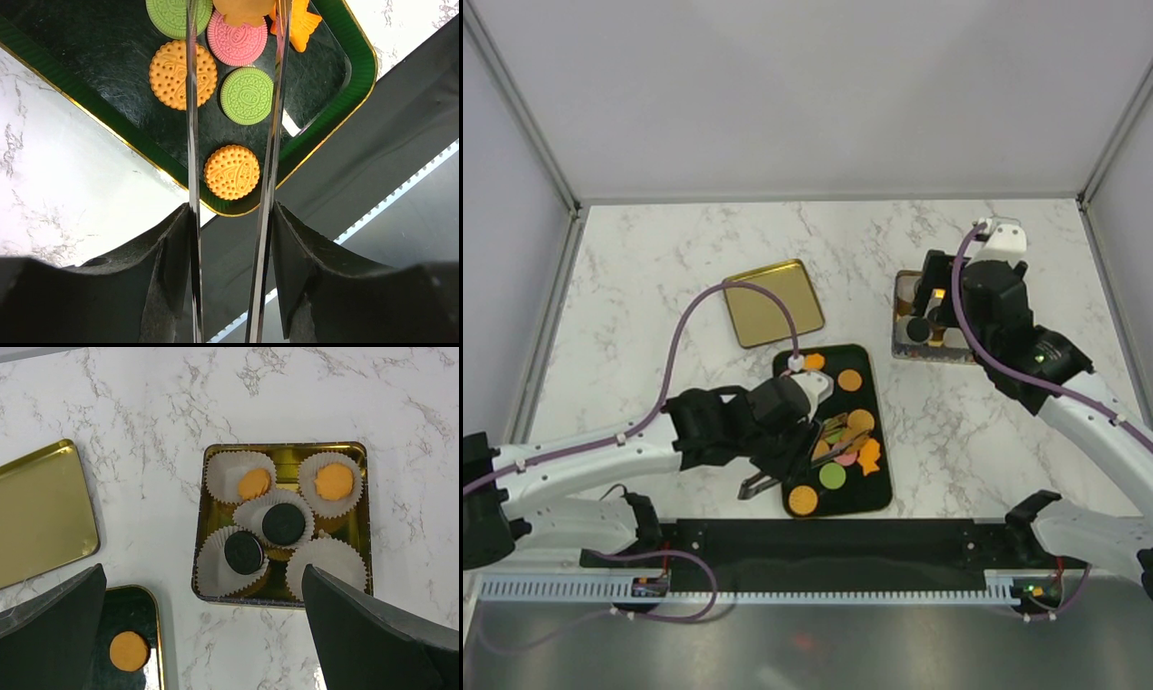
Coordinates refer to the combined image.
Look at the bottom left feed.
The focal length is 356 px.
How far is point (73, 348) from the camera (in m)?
0.568
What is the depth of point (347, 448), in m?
0.374
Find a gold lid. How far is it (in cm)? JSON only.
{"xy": [31, 515], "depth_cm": 47.7}
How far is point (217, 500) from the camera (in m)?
0.401
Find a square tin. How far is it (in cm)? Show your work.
Pixel: (199, 544)
Edges: (198, 527), (369, 524)
Size in pixels = √((369 - 198)² + (527 - 524)²) = 171 px
Actual size ≈ 17.3 cm
Depth = focal length · actual size / size in pixels = 356 · 17.3 / 171 = 36.0 cm
